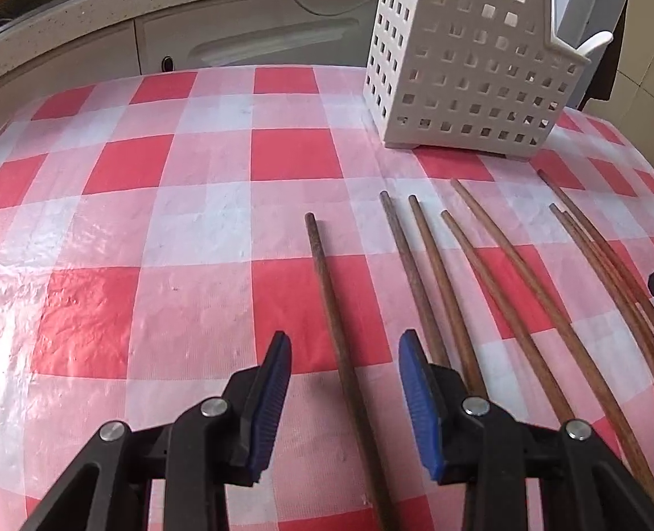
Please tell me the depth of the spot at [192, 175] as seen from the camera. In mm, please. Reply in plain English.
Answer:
The range from the camera to the spot at [192, 175] is 197 mm.
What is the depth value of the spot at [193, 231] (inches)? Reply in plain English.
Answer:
The z-distance from the camera to the spot at [193, 231] is 6.7 in.
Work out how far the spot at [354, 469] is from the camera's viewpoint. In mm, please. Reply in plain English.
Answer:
The distance from the camera to the spot at [354, 469] is 114 mm.
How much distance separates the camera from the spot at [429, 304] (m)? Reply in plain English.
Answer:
The spot at [429, 304] appears at a camera distance of 0.157 m.
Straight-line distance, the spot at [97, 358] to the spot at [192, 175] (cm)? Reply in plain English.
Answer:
Measured point to point, the spot at [97, 358] and the spot at [192, 175] are 12.0 cm apart.
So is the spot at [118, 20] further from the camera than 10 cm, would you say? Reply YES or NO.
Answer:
YES.
